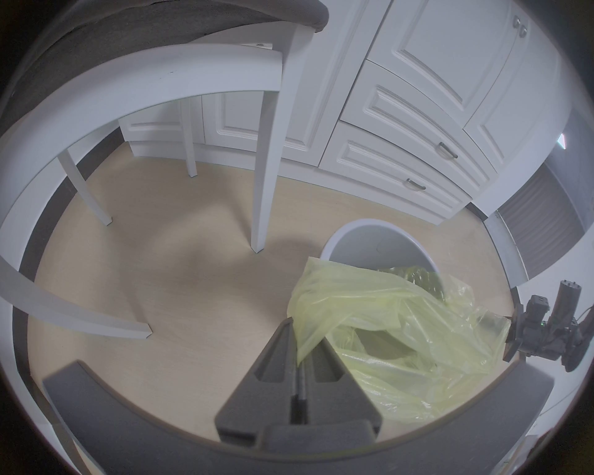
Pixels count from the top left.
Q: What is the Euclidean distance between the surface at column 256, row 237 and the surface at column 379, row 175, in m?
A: 0.495 m or so.
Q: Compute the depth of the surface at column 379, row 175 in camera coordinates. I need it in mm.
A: Approximately 533 mm.
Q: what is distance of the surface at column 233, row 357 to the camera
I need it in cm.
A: Around 26.7 cm.
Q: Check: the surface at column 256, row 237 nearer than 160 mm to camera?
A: No
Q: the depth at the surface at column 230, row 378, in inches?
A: Depth: 9.6 in.
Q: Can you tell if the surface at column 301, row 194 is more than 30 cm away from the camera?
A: Yes
